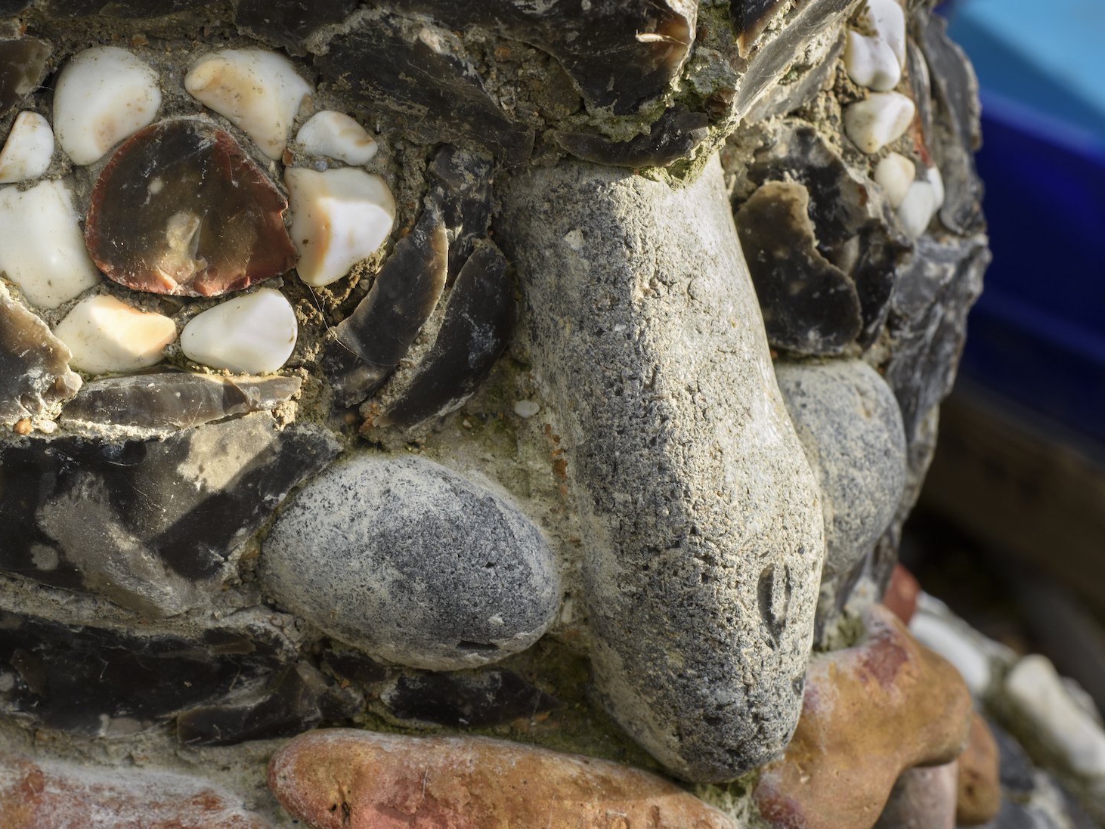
Input: Can you estimate how wide the grey oval pebble @ x=411, y=564 actually is, in cm? No need to be exact.
Output: 6
Input: What is the length of the grey oval pebble @ x=411, y=564 at its widest or tallest, whichever is longer, in cm? No need to be exact.
Output: 8
Input: how wide the brown translucent stone @ x=186, y=213 is, in cm? No need to be exact.
Output: 5
